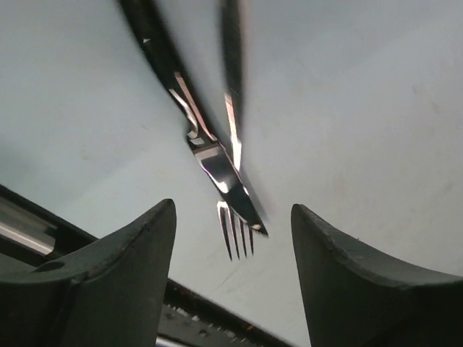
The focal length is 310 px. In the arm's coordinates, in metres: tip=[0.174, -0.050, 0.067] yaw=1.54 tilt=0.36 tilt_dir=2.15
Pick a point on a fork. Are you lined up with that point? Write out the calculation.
Fork: at (240, 237)
Going straight down, the gripper lands at: (202, 144)
Error right in the picture ≈ 0.027 m
Error up in the picture ≈ -0.103 m
Picture right, in the arm's axes = (cos(yaw), sin(yaw)) = (cos(1.54), sin(1.54)) = (0.031, 1.000)
Picture up, in the arm's axes = (-sin(yaw), cos(yaw)) = (-1.000, 0.031)
Move = error right × picture right + error up × picture up = 0.027 × (0.031, 1.000) + (-0.103) × (-1.000, 0.031) = (0.104, 0.024) m
Goal = tip + move = (0.174, -0.050) + (0.104, 0.024) = (0.278, -0.026) m
Distance to move = √(0.104² + 0.024²) = 0.107 m
Lined up (within 0.02 m)? 0.107 ≥ 0.02, so no
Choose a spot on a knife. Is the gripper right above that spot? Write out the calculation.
Knife: at (215, 163)
Going straight down, the gripper lands at: (202, 144)
Error right in the picture ≈ 0.007 m
Error up in the picture ≈ -0.016 m
Picture right, in the arm's axes = (cos(yaw), sin(yaw)) = (cos(1.54), sin(1.54)) = (0.031, 1.000)
Picture up, in the arm's axes = (-sin(yaw), cos(yaw)) = (-1.000, 0.031)
Move = error right × picture right + error up × picture up = 0.007 × (0.031, 1.000) + (-0.016) × (-1.000, 0.031) = (0.016, 0.007) m
Goal = tip + move = (0.174, -0.050) + (0.016, 0.007) = (0.190, -0.043) m
Distance to move = √(0.016² + 0.007²) = 0.017 m
Lined up (within 0.02 m)? 0.017 < 0.02, so yes
